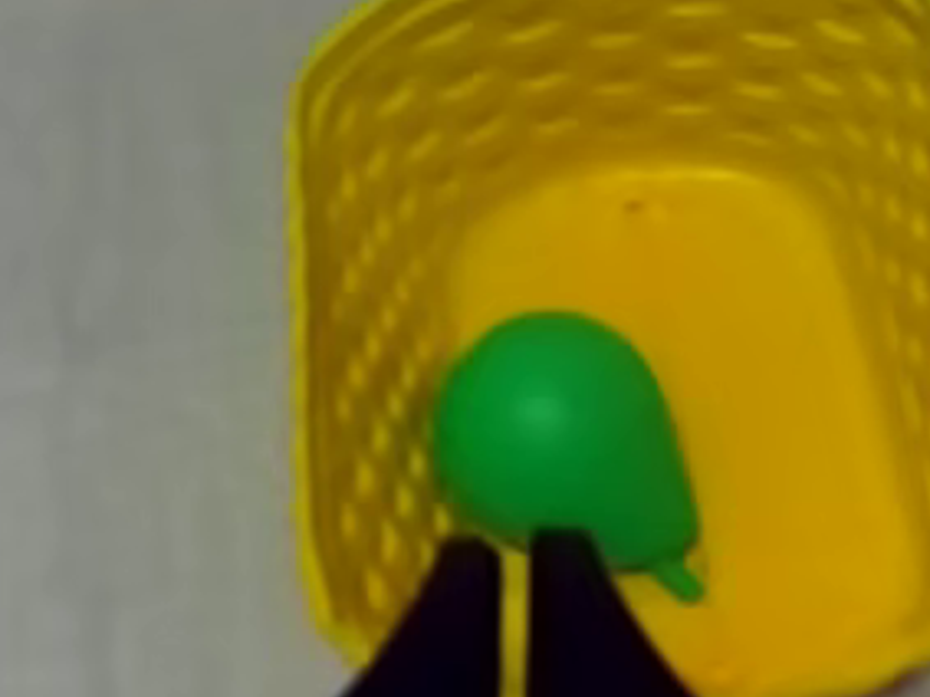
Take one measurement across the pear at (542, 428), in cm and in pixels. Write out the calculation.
Real size: about 7.1 cm
Edge pixels: (435, 394), (689, 475)
Size in pixels = sqrt((689 - 435)^2 + (475 - 394)^2) = 267 px
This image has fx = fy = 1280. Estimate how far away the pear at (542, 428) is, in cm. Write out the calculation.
Depth = focal length * real size / size in pixels = 1280 * 7.1 / 267 = 34.0 cm
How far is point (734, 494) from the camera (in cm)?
37.2
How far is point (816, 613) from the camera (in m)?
0.352
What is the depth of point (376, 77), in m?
0.357
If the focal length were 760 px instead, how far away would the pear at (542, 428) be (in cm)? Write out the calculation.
Depth = focal length * real size / size in pixels = 760 * 7.1 / 267 = 20.2 cm
